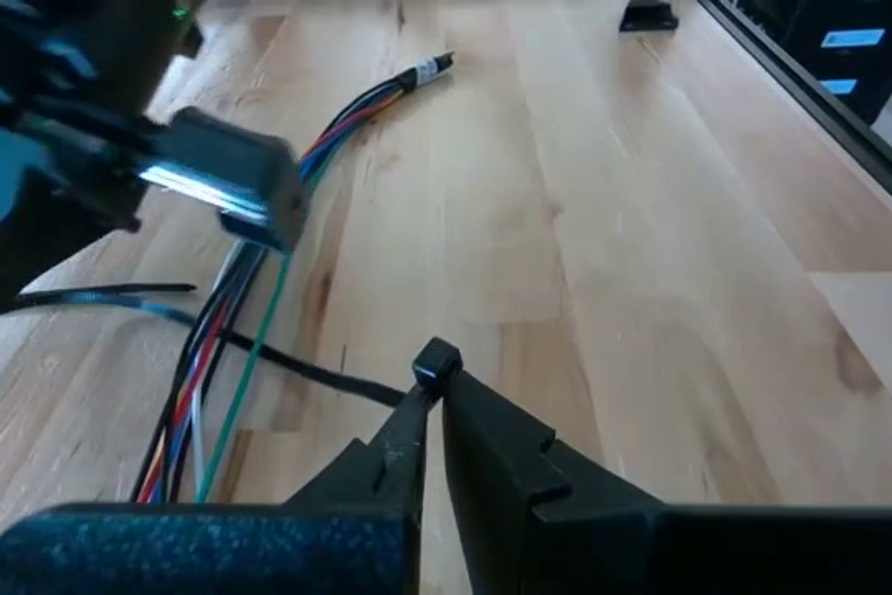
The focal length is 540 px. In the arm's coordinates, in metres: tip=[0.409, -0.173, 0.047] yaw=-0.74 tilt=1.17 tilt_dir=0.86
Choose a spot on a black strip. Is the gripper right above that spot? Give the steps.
Black strip: at (863, 142)
Spot straight below the gripper: (432, 513)
Gap right in the image ≈ 0.216 m
Gap up in the image ≈ 0.170 m
Image right, in the arm's axes = (cos(yaw), sin(yaw)) = (cos(-0.74), sin(-0.74)) = (0.738, -0.674)
Image up, in the arm's axes = (-sin(yaw), cos(yaw)) = (0.674, 0.738)
Move = gap right × image right + gap up × image up = 0.216 × (0.738, -0.674) + 0.170 × (0.674, 0.738) = (0.274, -0.020) m
Goal = tip + move = (0.409, -0.173) + (0.274, -0.020) = (0.683, -0.193) m
Distance to move = √(0.274² + (-0.020)²) = 0.275 m
Lined up (within 0.02 m)? 0.275 ≥ 0.02, so no
